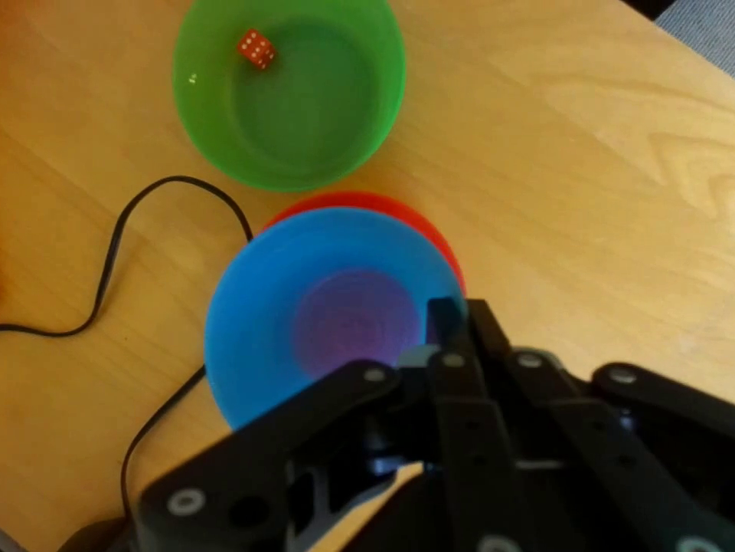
[request] How far away does the red die at (256, 50) sit from the point where this was shot?
(1) 20.8 cm
(2) 14.0 cm
(3) 31.0 cm
[reply] 3
[request] Where along the depth axis is the spot at (308, 367), counting from the camera?
(1) 35.2 cm
(2) 19.6 cm
[reply] 2
[request] Which is nearer to us in this shot, the spot at (448, 387) or the spot at (269, 54)?
(1) the spot at (448, 387)
(2) the spot at (269, 54)
[reply] 1
